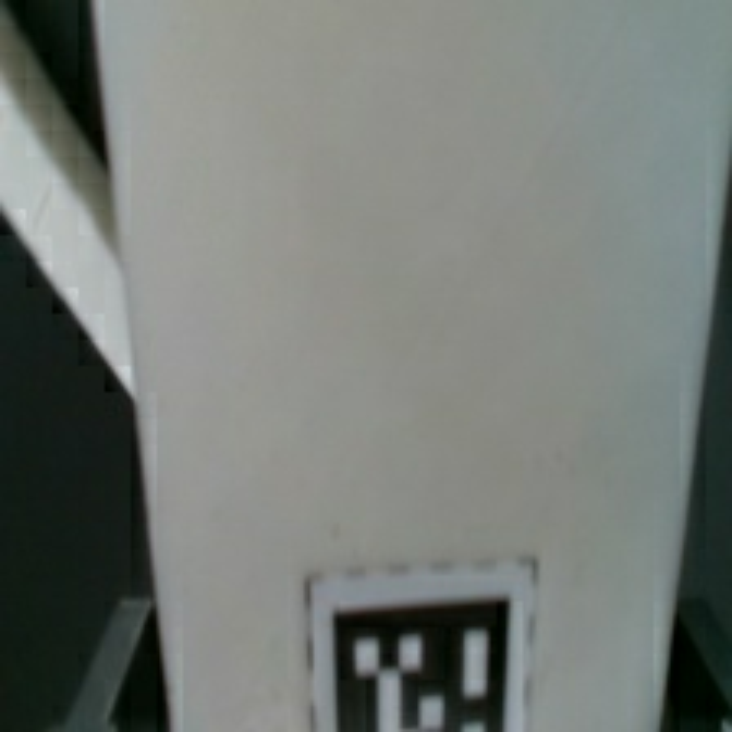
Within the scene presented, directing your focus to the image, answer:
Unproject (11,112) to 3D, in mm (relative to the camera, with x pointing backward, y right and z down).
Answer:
(-185, -129, -50)

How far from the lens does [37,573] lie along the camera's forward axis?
9.77 inches

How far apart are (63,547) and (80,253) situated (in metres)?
0.099

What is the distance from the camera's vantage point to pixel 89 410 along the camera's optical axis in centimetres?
23.4

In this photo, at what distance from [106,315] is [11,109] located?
0.171 feet

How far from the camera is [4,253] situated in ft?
0.717

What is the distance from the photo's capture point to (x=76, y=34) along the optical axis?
20.6cm

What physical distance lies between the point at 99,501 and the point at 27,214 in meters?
0.086

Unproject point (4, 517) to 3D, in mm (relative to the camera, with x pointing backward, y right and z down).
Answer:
(-242, -172, 42)

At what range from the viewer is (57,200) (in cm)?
18.9

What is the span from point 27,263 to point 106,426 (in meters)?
0.050

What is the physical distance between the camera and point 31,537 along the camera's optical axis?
0.244m

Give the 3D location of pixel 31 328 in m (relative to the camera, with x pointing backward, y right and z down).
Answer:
(-0.226, -0.148, -0.008)

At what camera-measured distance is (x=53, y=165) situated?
190mm

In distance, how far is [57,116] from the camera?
0.662ft

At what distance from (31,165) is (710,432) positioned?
0.298m

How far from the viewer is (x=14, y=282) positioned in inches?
8.72
